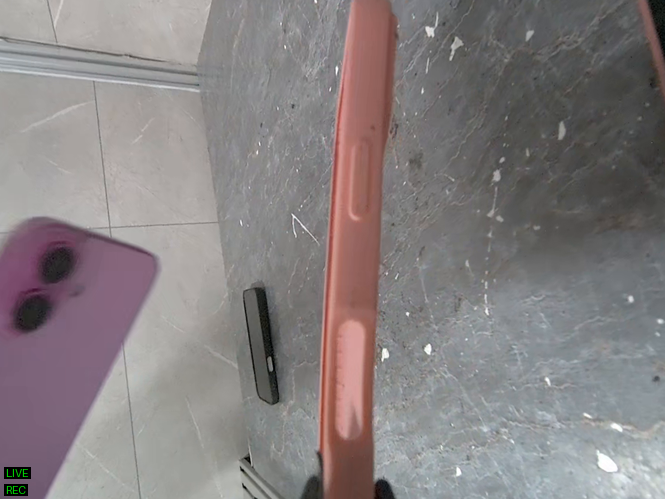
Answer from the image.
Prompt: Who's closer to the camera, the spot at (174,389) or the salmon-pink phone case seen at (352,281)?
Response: the salmon-pink phone case seen at (352,281)

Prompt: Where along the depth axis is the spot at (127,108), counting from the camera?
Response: 0.804 m

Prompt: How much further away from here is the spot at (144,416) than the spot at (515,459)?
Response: 0.516 m

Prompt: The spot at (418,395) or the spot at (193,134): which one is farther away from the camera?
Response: the spot at (193,134)

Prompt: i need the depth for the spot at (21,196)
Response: 0.703 m

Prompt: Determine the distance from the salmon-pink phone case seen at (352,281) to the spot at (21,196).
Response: 0.815 m

